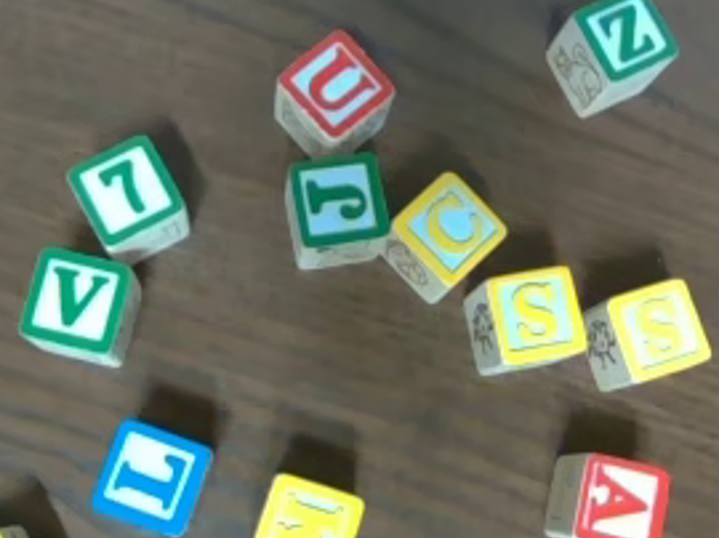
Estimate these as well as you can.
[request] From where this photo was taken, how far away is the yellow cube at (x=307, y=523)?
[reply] roughly 274mm
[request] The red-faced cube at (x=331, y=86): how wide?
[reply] roughly 38mm
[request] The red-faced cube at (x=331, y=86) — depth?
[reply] roughly 293mm
